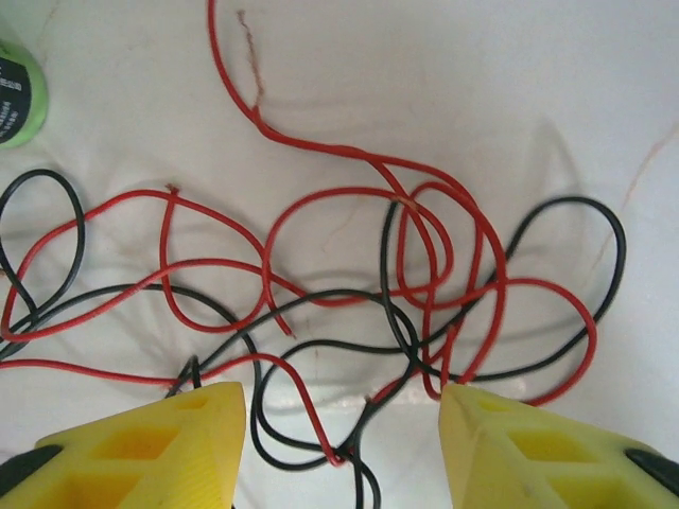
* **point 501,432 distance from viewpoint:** 6.9 centimetres.
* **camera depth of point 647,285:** 17.5 centimetres.
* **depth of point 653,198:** 17.0 centimetres.
